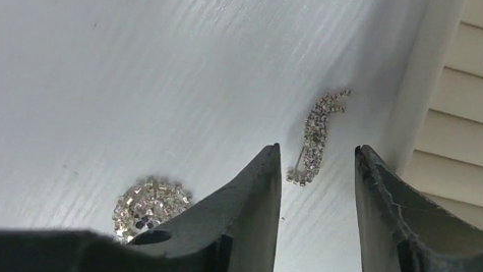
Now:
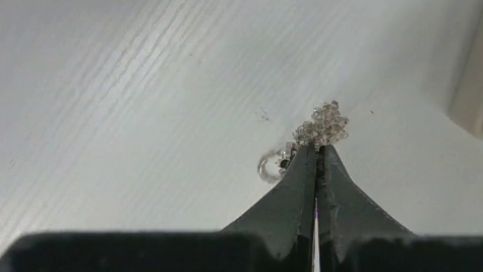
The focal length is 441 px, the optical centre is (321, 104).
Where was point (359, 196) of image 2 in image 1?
on the gripper
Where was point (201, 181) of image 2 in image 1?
out of view
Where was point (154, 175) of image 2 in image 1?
out of view
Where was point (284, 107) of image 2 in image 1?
hidden
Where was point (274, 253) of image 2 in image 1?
on the gripper
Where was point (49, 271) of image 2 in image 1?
on the gripper
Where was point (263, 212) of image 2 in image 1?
on the gripper
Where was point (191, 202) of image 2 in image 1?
out of view
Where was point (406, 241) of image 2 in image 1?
on the gripper
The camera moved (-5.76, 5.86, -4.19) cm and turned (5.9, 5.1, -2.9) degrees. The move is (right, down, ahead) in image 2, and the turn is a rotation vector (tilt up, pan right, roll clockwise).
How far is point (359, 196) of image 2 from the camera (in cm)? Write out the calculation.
Match in image 1: it moves with the camera, so can't triangulate
Depth ≈ 9.8 cm
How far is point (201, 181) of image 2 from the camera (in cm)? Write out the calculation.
Match in image 1: out of view, so can't triangulate
Depth ≈ 21.4 cm
